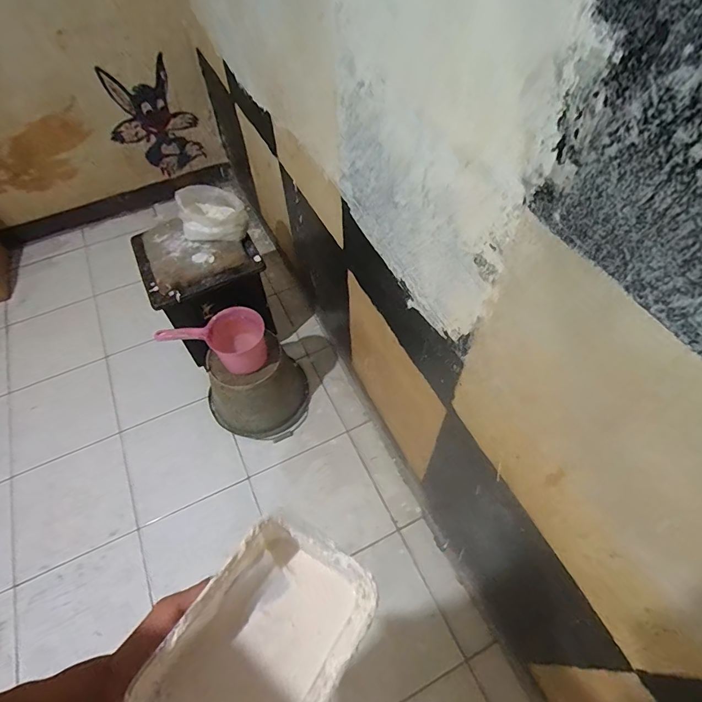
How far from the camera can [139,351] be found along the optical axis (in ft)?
4.616

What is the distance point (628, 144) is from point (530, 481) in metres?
0.426

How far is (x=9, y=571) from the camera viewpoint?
1051mm

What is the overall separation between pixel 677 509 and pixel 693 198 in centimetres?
25.3

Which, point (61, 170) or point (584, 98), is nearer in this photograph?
point (584, 98)

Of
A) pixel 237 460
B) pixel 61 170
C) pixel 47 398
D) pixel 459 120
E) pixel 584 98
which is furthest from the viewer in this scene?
pixel 61 170

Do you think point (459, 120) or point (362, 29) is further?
point (362, 29)

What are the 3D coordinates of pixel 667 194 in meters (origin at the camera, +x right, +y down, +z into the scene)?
(0.197, -0.098, 0.269)

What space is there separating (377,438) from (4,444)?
1.063m

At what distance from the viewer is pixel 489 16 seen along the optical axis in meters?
0.344

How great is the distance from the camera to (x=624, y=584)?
472mm

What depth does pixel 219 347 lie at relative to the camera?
40.52 inches

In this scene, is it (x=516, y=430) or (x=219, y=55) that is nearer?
(x=516, y=430)

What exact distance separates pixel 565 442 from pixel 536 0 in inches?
15.67

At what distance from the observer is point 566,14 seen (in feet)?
0.923

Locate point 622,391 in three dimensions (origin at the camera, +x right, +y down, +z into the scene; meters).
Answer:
(0.229, 0.034, 0.364)

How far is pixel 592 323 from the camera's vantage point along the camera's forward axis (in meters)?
0.361

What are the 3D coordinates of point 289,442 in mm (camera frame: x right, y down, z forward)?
(-177, 262, 1239)

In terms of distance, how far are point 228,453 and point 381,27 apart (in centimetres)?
105.4

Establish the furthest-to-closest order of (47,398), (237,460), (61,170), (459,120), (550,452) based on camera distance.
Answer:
(61,170), (47,398), (237,460), (550,452), (459,120)

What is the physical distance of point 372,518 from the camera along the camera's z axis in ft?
3.685

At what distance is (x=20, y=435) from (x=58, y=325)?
0.437 m

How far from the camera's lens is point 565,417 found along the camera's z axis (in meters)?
0.457
